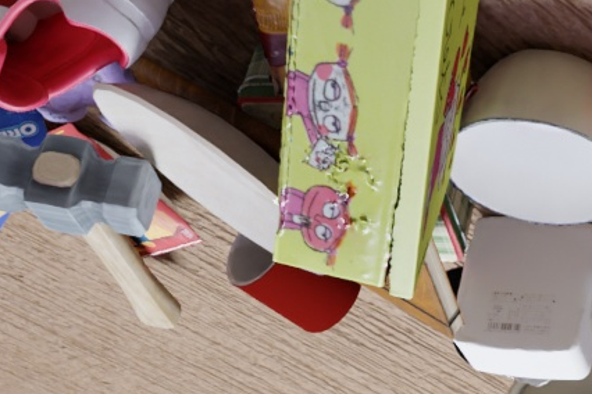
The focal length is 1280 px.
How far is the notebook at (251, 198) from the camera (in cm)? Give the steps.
Edges: (97, 91), (453, 337)
True span ≈ 29.1 cm
Span in pixels = √((453 − 97)² + (337 − 91)²) = 433 px
Depth = focal length × true span ÷ span in pixels = 1280 × 29.1 ÷ 433 = 86.0 cm
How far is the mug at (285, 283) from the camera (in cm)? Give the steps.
Edges: (226, 260), (348, 312)
True span ≈ 10.6 cm
Span in pixels = √((348 − 226)² + (312 − 260)²) = 133 px
Depth = focal length × true span ÷ span in pixels = 1280 × 10.6 ÷ 133 = 102.0 cm
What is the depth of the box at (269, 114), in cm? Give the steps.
Edges: (244, 76), (464, 254)
True span ≈ 19.3 cm
Span in pixels = √((464 − 244)² + (254 − 76)²) = 283 px
Depth = focal length × true span ÷ span in pixels = 1280 × 19.3 ÷ 283 = 87.3 cm
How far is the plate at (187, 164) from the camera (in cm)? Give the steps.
Edges: (95, 87), (278, 228)
True span ≈ 14.4 cm
Span in pixels = √((278 − 95)² + (228 − 87)²) = 231 px
Depth = focal length × true span ÷ span in pixels = 1280 × 14.4 ÷ 231 = 79.8 cm
